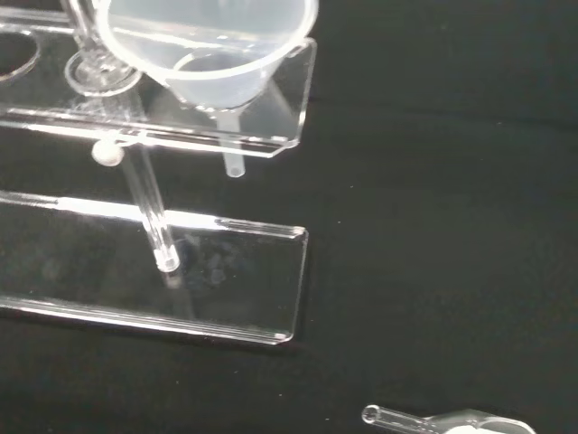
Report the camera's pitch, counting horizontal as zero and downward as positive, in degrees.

53°.

